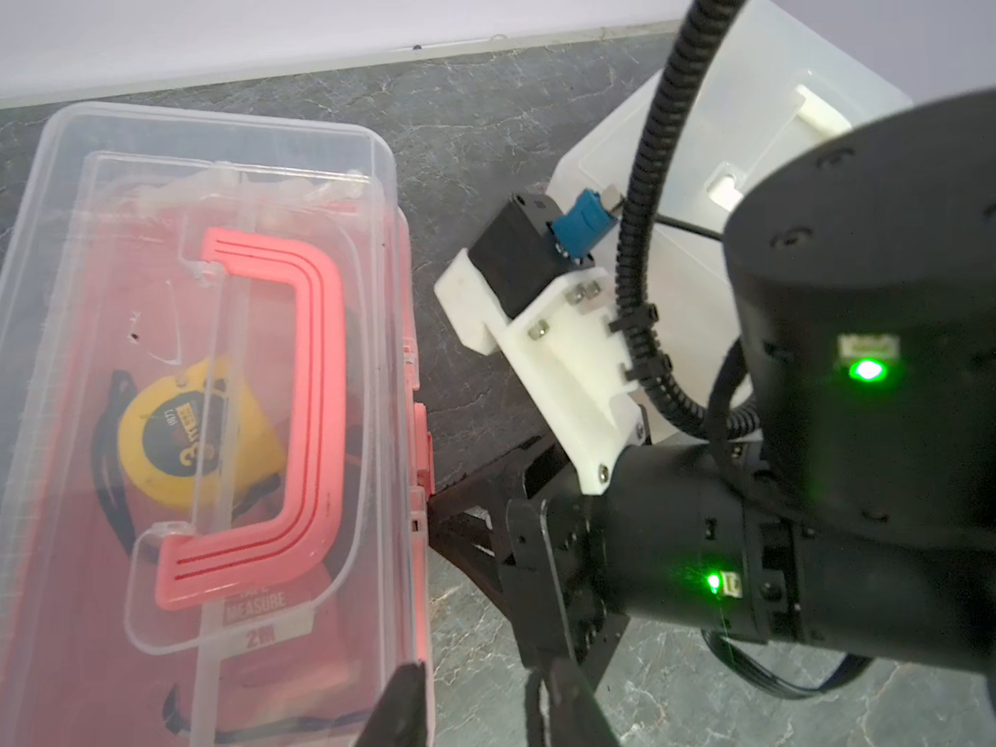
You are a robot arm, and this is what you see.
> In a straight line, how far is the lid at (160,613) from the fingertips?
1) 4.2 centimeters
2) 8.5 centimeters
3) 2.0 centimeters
2) 8.5 centimeters
